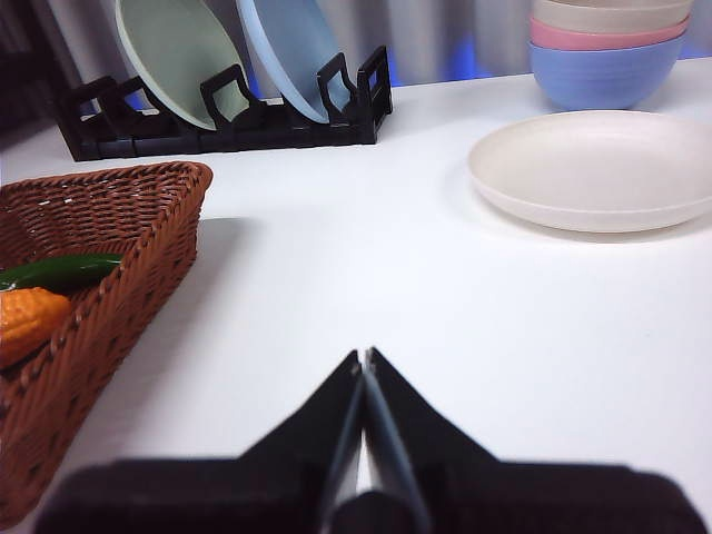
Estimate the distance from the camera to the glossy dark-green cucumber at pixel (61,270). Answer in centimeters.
34.0 centimetres.
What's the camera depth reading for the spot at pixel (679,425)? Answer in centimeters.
22.2 centimetres.
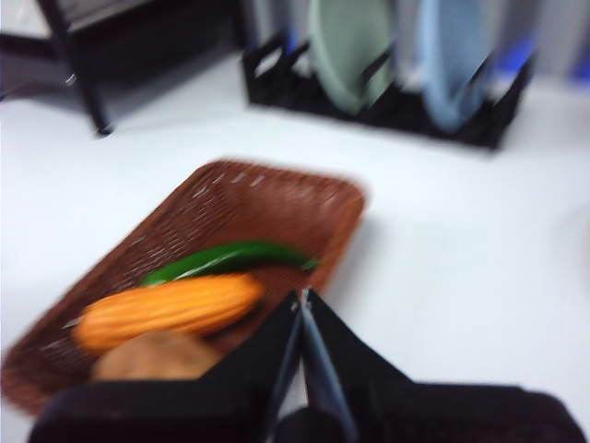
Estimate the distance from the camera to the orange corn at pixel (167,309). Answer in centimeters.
32.1 centimetres.
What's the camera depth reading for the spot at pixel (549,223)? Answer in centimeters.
43.9 centimetres.
